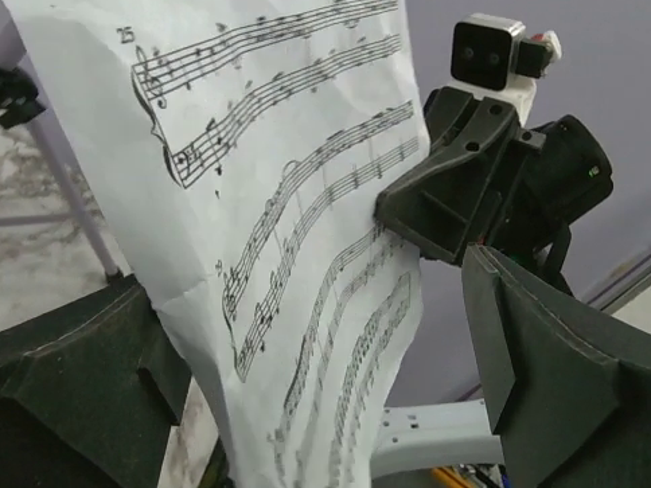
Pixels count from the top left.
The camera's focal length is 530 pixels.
side-to-side offset of the page at (262, 159) from fingertips Left: 0.02 metres.
side-to-side offset of the tripod legs at (47, 144) from fingertips Left: 0.26 metres.
How far ahead of the fingertips, in the direction they point, is the tripod legs at (47, 144)? 0.23 metres.
